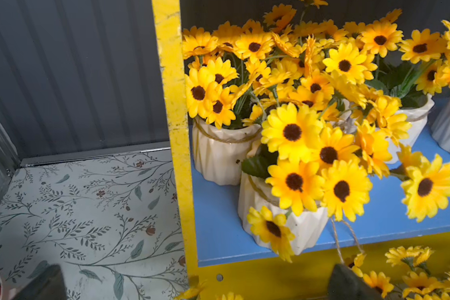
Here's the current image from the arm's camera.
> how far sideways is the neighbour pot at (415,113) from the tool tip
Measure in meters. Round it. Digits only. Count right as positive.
0.25
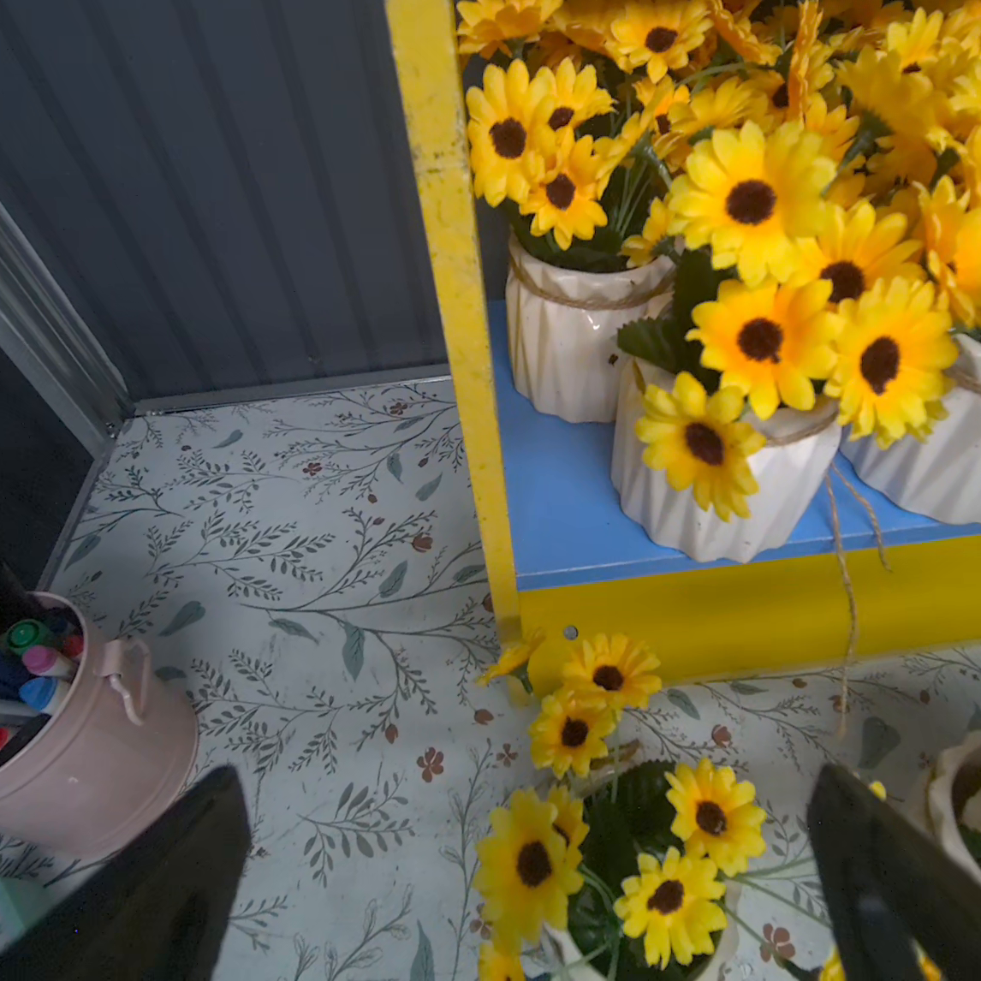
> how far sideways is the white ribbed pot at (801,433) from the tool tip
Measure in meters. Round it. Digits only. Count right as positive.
0.10
